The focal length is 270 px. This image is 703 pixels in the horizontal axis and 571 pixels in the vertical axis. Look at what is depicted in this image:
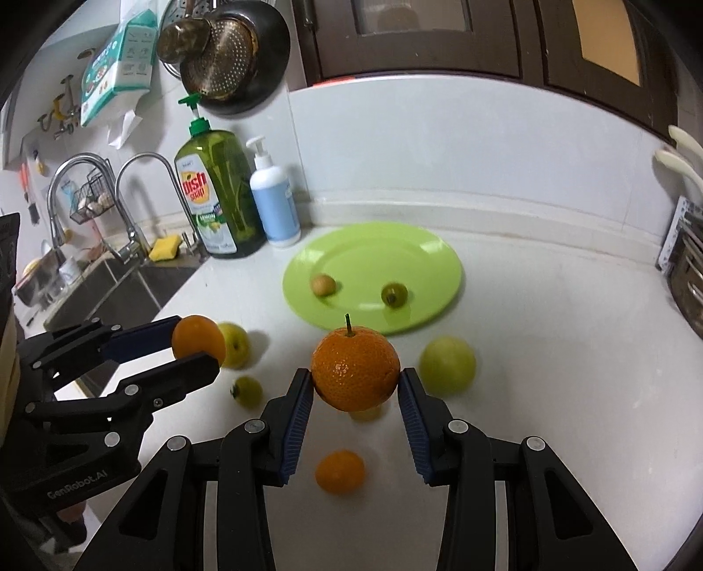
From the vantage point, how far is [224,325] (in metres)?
0.247

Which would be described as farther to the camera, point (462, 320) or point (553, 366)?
point (462, 320)

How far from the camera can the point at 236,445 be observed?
0.210 feet

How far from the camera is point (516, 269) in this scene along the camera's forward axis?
1.059 feet

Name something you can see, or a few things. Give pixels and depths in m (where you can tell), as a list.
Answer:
- round green plate (435, 251): 0.344 m
- blurred yellowish fruit (367, 413)

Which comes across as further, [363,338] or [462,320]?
[462,320]

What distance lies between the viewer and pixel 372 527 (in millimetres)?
142

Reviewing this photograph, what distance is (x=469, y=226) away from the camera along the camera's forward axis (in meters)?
0.397

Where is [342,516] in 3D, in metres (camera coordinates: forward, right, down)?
(0.150, -0.009, 0.154)

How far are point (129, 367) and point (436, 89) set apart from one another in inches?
22.76

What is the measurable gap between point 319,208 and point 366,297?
224 mm

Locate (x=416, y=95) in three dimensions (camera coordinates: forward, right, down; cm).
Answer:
(29.1, 8.6, -28.9)

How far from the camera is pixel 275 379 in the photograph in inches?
9.79

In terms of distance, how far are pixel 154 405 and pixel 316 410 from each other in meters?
0.152

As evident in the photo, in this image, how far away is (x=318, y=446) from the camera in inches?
7.71

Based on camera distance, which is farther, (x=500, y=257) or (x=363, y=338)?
(x=500, y=257)

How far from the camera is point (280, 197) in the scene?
376mm

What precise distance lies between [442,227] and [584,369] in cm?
30.1
